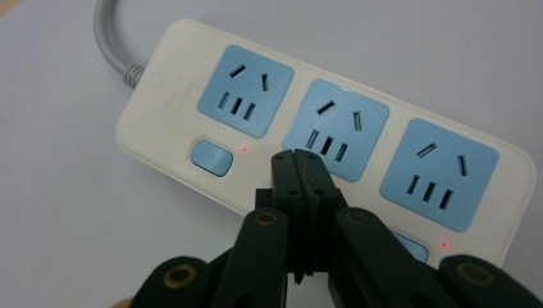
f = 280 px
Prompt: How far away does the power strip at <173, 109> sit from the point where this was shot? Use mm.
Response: About 124 mm.

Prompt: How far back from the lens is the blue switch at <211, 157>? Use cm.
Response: About 11.8 cm.

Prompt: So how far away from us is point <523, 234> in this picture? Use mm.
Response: About 124 mm.

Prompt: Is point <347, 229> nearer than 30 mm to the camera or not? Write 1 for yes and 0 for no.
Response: 0

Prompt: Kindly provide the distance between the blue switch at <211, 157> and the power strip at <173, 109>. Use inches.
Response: About 1.1 in.

